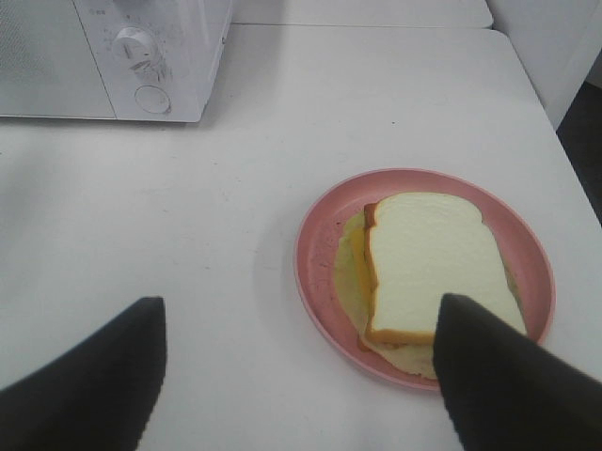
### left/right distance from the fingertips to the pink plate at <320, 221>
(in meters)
right by 0.024

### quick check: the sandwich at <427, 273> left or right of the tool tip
right

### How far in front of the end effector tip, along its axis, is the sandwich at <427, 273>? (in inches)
8.3

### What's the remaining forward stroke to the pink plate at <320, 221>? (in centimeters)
29.6

